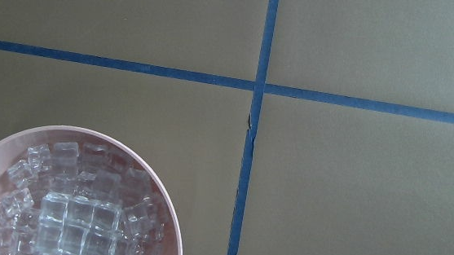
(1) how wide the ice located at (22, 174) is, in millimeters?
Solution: 23 millimeters
